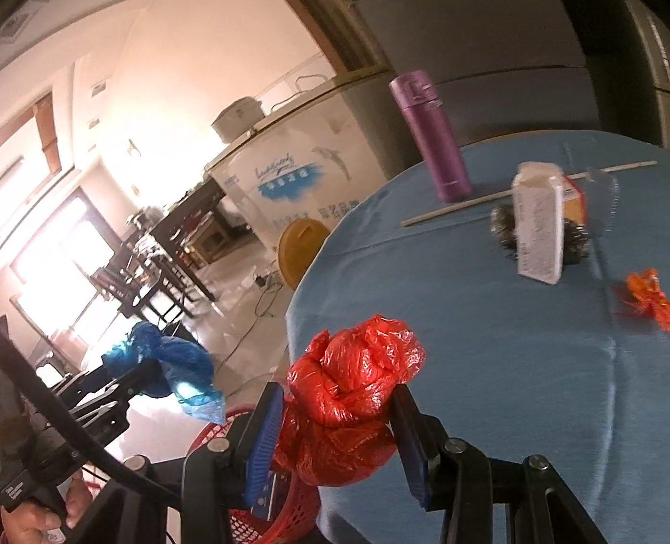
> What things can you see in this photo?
A table with a blue cloth, a purple bottle, a small white box, a thin stick, crumpled red and blue plastic bags, a red basket, a large white chest and some dark chairs are in view.
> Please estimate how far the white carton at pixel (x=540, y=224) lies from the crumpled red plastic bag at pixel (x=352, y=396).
246 mm
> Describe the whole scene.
A black gripper holds a crumpled red plastic bag beside a table covered in blue cloth, with a few small items on top. Another gripper with a blue bag is at the left, and a hand shows near the bottom corner. Behind them is a bright room with a shiny floor, dark furniture and a large white chest.
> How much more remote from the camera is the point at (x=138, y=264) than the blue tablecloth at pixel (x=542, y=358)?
3026 mm
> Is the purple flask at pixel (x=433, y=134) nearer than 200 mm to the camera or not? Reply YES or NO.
NO
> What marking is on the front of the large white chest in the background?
It has blue printed lettering and a blue graphic on its front.
